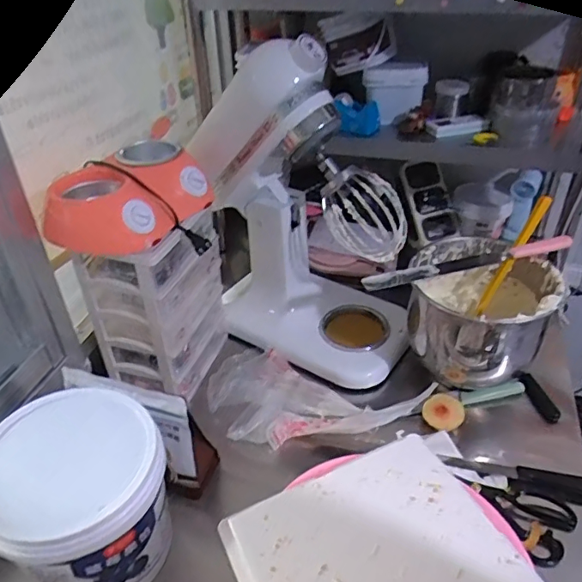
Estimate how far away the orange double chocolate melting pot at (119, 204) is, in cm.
74.2
